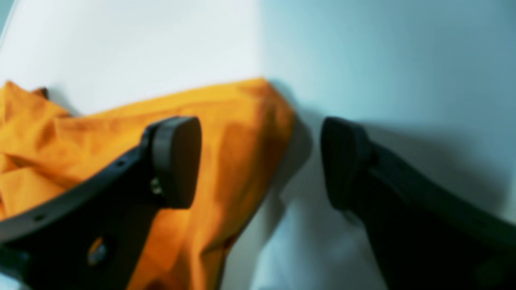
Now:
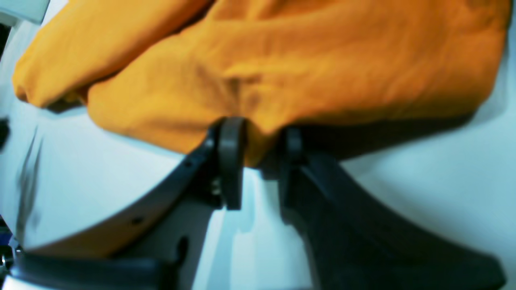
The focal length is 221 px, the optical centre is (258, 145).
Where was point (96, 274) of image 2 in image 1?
on the gripper
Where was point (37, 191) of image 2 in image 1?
out of view
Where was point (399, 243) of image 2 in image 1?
on the gripper
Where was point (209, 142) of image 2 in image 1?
on the gripper
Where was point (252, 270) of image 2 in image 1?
out of view
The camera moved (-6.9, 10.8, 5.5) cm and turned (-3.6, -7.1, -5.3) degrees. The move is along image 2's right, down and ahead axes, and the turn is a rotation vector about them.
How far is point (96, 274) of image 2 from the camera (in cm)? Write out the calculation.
Same point in image 1: it moves with the camera, so can't triangulate
Estimated depth ≈ 3.8 cm
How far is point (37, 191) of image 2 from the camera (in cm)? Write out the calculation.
Same point in image 1: out of view, so can't triangulate
Estimated depth ≈ 31.5 cm
